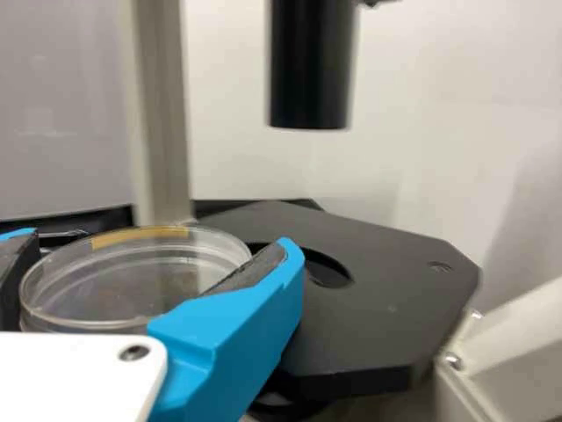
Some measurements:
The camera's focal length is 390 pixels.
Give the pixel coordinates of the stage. 385,299
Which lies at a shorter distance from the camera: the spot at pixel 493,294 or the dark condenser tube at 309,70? The dark condenser tube at 309,70.
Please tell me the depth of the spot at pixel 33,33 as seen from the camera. 343 mm.
